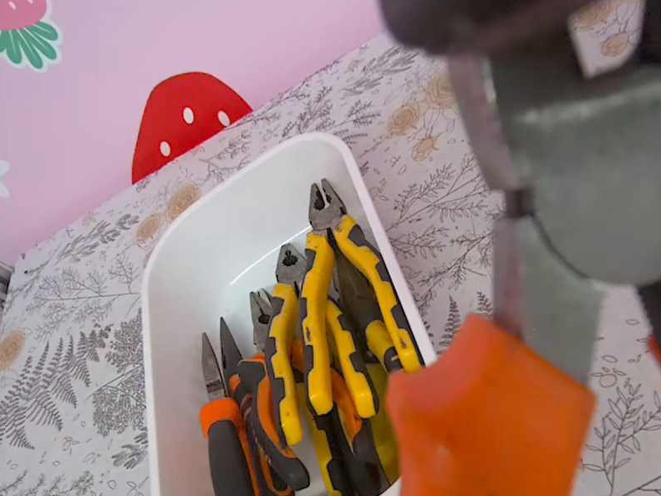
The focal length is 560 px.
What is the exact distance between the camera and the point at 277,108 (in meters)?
0.55

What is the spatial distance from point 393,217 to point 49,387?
13.49 inches

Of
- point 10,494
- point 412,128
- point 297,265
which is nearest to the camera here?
point 297,265

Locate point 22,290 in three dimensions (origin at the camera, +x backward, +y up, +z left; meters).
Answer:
(-0.639, -0.047, 0.321)

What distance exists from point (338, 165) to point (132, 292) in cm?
25.6

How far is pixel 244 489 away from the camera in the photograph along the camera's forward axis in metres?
0.27

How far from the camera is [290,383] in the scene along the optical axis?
0.29m

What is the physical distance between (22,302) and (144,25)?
11.84 inches

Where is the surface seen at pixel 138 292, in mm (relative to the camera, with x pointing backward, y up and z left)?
(-518, -40, 165)

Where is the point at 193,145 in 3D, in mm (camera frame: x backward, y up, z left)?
(-592, 89, 131)

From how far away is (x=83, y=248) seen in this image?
613 mm

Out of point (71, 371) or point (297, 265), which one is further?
point (71, 371)

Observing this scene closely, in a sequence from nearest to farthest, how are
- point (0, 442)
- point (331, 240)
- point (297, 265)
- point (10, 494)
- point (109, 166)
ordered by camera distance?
point (331, 240) → point (297, 265) → point (10, 494) → point (0, 442) → point (109, 166)

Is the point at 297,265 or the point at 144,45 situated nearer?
the point at 297,265

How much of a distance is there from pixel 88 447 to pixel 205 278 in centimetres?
16.4

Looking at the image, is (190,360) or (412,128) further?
(412,128)

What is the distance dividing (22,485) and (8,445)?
2.02 inches

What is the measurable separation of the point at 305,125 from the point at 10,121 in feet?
0.88

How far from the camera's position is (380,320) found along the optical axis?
0.30m

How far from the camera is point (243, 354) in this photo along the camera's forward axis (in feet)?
1.26

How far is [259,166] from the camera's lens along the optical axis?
391mm

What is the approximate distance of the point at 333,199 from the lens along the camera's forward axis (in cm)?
36.8

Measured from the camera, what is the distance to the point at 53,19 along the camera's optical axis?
1.677ft
